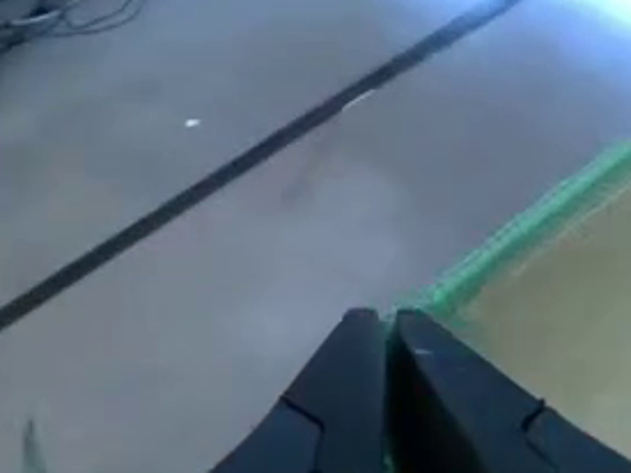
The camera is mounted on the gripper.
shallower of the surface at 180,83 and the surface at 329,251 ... surface at 329,251
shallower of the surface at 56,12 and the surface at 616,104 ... surface at 616,104
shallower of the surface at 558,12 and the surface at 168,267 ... surface at 168,267
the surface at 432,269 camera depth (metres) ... 1.65
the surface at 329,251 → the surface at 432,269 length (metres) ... 0.25
